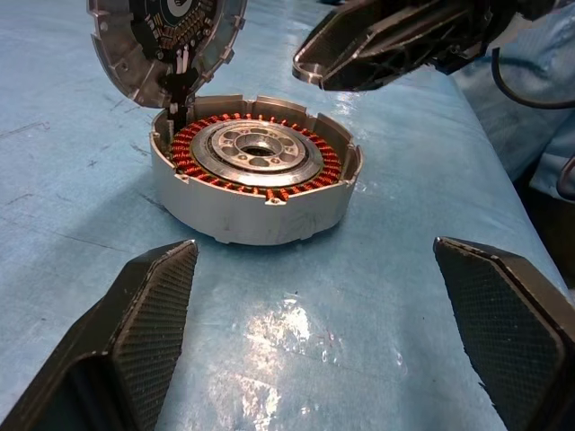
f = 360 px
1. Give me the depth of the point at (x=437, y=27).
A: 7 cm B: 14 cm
B: 14 cm
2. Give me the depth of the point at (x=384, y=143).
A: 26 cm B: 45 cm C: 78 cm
A: 26 cm
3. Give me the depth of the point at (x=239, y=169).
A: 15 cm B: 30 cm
A: 15 cm
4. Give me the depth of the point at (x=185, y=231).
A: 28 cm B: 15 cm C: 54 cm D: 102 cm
B: 15 cm
